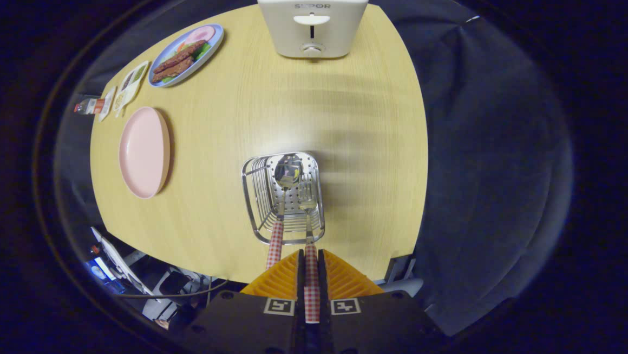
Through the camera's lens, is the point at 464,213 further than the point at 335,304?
Yes

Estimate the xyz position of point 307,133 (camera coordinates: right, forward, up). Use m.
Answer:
(-0.009, 0.262, 0.076)

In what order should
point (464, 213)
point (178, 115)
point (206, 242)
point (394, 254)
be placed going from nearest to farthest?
point (178, 115) → point (206, 242) → point (394, 254) → point (464, 213)

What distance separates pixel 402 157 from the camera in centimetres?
27.4

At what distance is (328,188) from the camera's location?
0.912 feet

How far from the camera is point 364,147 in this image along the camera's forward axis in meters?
0.268

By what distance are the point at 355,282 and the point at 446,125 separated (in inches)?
33.74

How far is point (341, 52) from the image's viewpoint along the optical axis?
0.206 m

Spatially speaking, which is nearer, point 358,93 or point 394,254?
point 358,93

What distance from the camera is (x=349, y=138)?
265mm

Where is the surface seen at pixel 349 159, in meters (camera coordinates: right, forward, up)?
(0.057, 0.271, 0.032)

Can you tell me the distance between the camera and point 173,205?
0.271m

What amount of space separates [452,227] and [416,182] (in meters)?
0.487

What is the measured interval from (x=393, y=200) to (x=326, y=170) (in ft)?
0.447

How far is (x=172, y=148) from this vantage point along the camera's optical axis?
25.2 centimetres

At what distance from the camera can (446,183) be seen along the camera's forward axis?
2.177 ft

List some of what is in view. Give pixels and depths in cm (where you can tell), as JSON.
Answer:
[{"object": "counter", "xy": [248, 118], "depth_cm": 25.4}, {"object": "fork", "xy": [310, 232]}]

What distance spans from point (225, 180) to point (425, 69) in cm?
95.4
